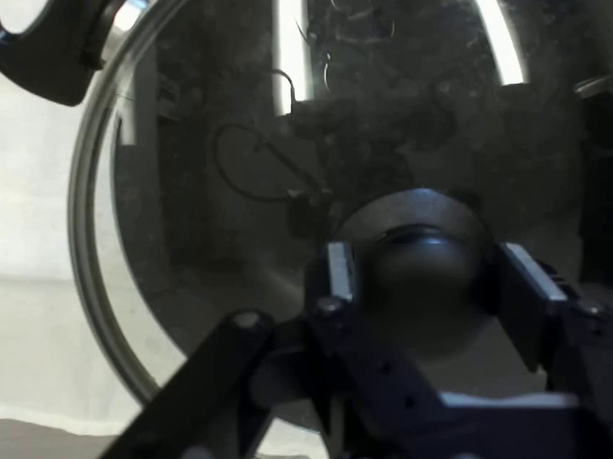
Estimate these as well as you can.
Pick the nearer of the pot handle at (57, 44) and the lid at (409, 146). -> lid
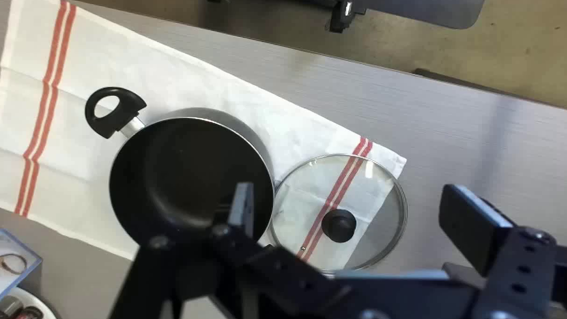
Pick the nearer of the tabletop at (449, 144) and the point at (563, 6). -> tabletop at (449, 144)
